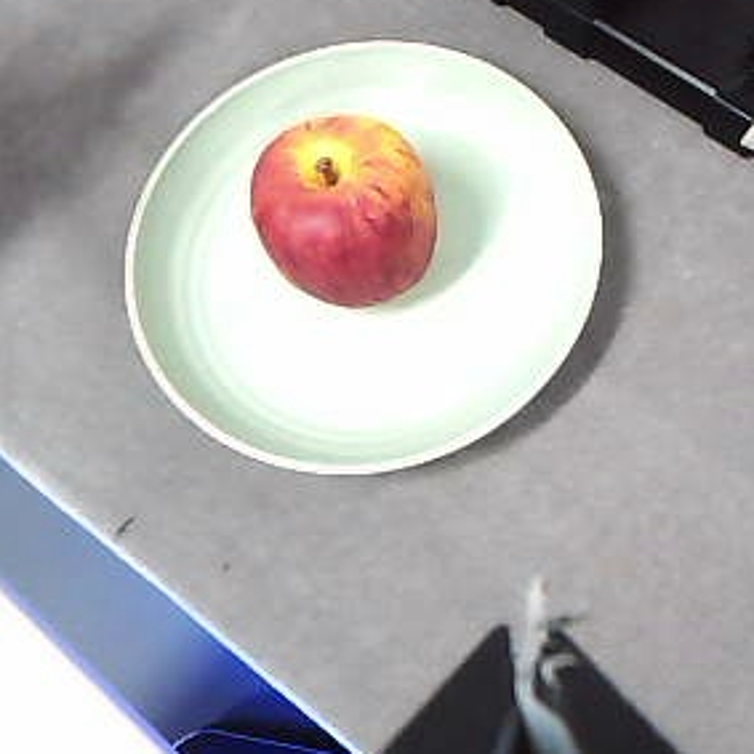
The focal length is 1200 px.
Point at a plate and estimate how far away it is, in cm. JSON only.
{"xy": [486, 310], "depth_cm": 49.8}
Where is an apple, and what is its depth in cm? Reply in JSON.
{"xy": [345, 206], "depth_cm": 45.0}
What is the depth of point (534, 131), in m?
0.512
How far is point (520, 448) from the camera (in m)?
0.486
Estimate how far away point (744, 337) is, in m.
0.493
